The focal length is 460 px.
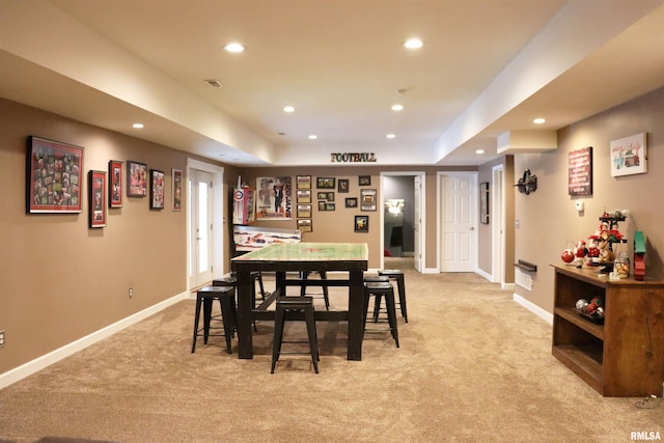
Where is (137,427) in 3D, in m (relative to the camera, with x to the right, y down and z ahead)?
(-1.12, 1.19, 2.65)

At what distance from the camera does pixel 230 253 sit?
28.3 feet

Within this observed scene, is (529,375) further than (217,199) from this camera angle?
No

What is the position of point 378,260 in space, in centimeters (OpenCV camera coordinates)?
(93, 79, 922)

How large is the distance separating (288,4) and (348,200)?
6.54m

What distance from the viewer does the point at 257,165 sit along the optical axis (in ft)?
29.4

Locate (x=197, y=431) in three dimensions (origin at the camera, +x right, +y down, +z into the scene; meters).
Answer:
(-0.76, 1.19, 2.62)

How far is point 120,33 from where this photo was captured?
3.21 meters

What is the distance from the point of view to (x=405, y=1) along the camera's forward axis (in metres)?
2.70

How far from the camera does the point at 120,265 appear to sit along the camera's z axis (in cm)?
488

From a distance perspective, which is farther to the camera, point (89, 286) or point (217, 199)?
point (217, 199)

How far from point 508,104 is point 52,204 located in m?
3.94

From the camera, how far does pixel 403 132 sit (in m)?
7.31

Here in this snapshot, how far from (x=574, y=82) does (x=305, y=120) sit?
3.87 meters

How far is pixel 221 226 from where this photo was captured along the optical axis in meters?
8.11

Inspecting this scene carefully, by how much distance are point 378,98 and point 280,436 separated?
366 cm

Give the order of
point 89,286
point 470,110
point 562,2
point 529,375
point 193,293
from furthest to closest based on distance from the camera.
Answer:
point 193,293 → point 470,110 → point 89,286 → point 529,375 → point 562,2

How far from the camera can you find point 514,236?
7285 millimetres

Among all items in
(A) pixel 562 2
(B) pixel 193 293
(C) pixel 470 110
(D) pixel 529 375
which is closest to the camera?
(A) pixel 562 2

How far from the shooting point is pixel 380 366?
12.1 feet

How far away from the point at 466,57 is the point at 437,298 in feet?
12.3

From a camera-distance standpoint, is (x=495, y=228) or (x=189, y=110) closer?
(x=189, y=110)

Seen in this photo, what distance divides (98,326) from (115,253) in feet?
2.49
